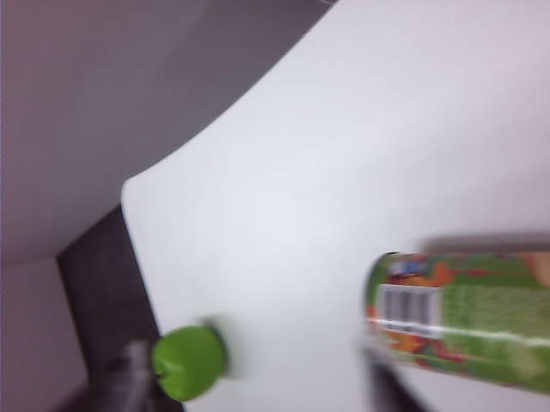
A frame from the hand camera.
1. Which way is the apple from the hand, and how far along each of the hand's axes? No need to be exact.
0.09 m to the left, 0.29 m down and 0.21 m forward.
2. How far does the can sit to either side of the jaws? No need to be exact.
0.09 m to the right.
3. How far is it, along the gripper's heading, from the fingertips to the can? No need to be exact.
0.07 m.
